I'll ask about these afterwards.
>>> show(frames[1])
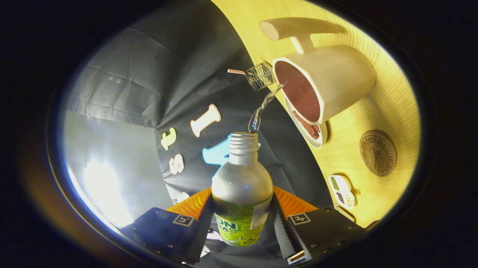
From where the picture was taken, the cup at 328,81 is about 5.6 centimeters away.
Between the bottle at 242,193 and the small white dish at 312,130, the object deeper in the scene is the small white dish.
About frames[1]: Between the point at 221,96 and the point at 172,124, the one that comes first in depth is the point at 221,96.
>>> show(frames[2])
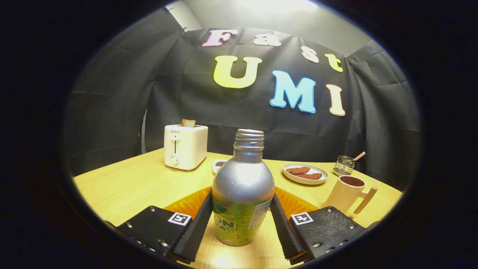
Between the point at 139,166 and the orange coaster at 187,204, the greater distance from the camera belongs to the point at 139,166.
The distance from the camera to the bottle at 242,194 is 9.1 centimeters.
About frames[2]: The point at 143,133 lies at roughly 65.0 centimeters from the camera.
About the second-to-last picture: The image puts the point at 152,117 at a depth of 105.2 centimeters.
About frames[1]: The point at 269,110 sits 63.3 centimeters from the camera.
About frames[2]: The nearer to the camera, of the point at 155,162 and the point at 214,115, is the point at 155,162.
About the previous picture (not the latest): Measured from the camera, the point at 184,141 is 89.7 centimeters away.
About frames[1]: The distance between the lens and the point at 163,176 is 100.8 centimeters.
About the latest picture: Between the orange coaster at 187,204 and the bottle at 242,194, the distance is 5.7 centimeters.
